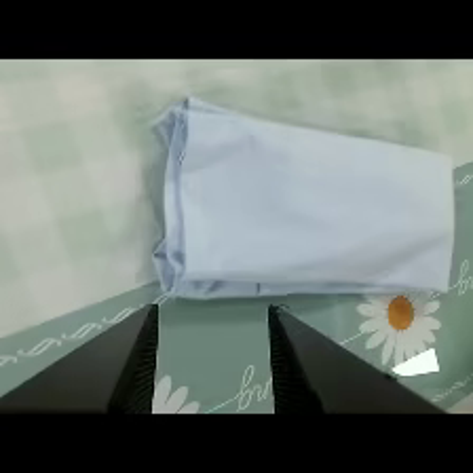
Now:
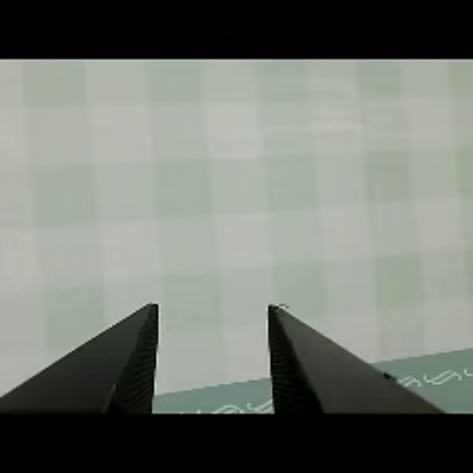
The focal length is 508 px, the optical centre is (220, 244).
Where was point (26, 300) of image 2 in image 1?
out of view
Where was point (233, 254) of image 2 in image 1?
[12, 225]
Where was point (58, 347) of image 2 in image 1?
out of view
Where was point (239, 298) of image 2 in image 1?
[28, 261]
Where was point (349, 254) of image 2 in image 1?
[119, 201]
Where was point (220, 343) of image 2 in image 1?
[20, 303]
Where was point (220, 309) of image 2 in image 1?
[12, 275]
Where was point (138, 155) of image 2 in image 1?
out of view
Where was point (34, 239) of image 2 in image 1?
out of view
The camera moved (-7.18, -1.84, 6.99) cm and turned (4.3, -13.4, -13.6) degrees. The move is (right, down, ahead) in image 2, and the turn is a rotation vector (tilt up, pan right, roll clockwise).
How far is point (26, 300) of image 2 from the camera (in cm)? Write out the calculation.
Match in image 1: out of view, so can't triangulate
Estimated depth: about 32.3 cm
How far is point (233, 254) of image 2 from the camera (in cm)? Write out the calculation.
Match in image 1: (12, 225)
Lens distortion: small
Corrected for the turn = (12, 225) rotated by (-4.3, 13.4, 13.6) degrees = (145, 231)
Shift in x = 145 - 233 = -88 px
Pixels from centre = 145 - 220 = -75 px
Depth = (focal length * move right - pixels from centre * move ahead) / shift = (508 * (-7.18) - (-75) * 6.99) / (-88) = (-3647.44 - (-524.25)) / (-88) = -3123.19 / (-88) = 35.5 cm
